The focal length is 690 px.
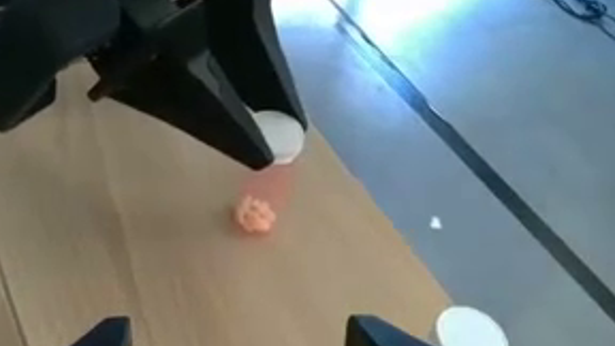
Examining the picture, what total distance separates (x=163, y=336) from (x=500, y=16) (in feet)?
9.04

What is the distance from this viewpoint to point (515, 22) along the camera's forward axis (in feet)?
9.33

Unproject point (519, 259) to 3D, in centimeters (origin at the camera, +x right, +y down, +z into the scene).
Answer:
(53.2, 22.6, 187.7)

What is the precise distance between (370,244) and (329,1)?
92.67 inches

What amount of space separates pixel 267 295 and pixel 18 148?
15.0 centimetres

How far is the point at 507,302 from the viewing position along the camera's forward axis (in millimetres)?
1749

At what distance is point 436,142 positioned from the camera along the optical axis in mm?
2162

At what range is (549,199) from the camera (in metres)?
2.09

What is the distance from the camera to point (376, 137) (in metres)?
2.10

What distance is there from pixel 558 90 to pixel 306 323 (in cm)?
241.0

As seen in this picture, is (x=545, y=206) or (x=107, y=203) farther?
(x=545, y=206)

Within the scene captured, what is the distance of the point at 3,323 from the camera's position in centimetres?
42.1

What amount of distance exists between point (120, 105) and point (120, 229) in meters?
0.09

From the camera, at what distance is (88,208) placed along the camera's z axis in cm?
32.4

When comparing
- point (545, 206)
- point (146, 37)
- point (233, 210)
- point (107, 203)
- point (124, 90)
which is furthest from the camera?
point (545, 206)

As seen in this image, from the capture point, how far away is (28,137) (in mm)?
347

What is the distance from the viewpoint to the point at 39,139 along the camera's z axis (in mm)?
349

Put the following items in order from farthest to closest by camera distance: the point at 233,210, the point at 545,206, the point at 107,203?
1. the point at 545,206
2. the point at 233,210
3. the point at 107,203

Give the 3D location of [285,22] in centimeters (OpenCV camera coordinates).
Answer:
(-8.8, -51.3, 243.7)

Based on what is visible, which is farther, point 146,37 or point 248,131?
point 248,131

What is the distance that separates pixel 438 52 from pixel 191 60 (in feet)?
7.67

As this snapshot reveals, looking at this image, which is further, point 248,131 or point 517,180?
point 517,180

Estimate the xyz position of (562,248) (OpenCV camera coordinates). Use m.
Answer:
(0.658, 0.205, 1.948)
